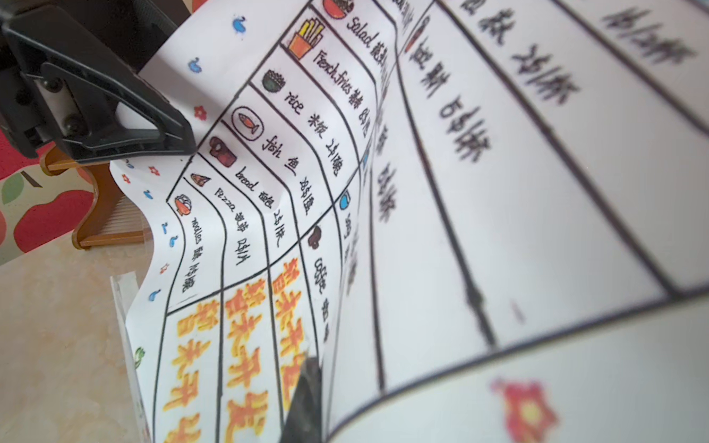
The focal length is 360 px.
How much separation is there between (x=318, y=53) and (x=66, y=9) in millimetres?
106

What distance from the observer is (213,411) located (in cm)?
12.7

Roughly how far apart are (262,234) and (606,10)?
13.4 cm

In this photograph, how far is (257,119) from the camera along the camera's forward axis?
0.476ft

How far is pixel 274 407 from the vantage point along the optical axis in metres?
0.114

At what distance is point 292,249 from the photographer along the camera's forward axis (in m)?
0.149

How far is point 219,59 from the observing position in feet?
0.455

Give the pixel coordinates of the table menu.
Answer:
(523, 143)

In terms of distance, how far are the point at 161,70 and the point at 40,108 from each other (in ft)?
0.180

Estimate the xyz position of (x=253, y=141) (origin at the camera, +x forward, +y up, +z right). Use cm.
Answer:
(14.9, 3.3, -4.4)

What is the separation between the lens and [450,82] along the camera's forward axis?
2.81 inches

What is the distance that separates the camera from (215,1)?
0.447ft

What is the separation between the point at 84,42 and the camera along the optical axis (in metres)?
0.116

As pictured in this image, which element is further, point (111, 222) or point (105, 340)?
point (111, 222)

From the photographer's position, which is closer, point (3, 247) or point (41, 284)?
point (41, 284)

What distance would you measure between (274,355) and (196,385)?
0.037 m

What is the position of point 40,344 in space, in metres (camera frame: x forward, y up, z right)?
(0.521, -0.176, -0.482)

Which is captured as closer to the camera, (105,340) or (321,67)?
(321,67)
